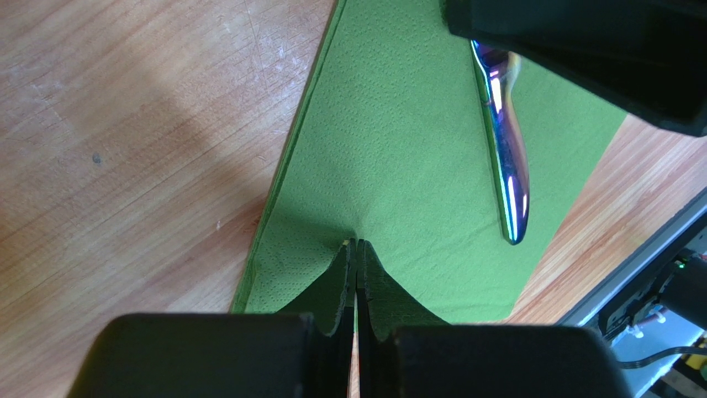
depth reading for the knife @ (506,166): 7 inches.
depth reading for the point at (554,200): 9 inches.
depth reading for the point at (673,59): 3 inches.
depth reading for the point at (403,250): 7 inches.
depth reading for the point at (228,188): 5 inches.
